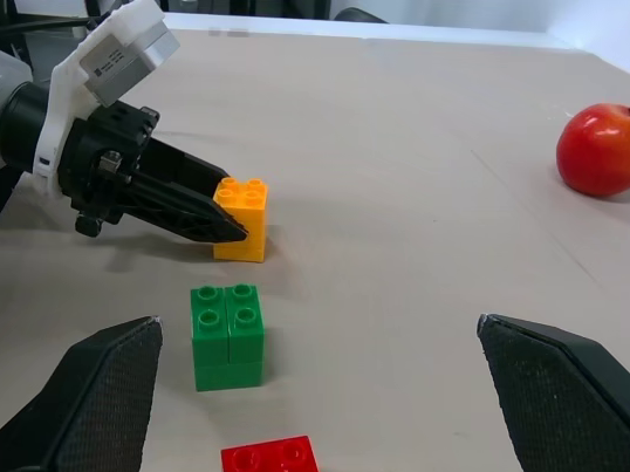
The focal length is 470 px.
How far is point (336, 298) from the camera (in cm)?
26.2
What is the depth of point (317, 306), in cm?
25.5
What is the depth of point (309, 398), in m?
0.211
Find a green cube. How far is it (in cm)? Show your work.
Pixel: (206, 299)
Edges: (207, 286), (211, 365)
Size in the image = √((211 − 207)² + (365 − 286)²) = 79 px
True size ≈ 3.5 cm
Depth = focal length × true size / size in the image = 470 × 3.5 / 79 = 20.8 cm
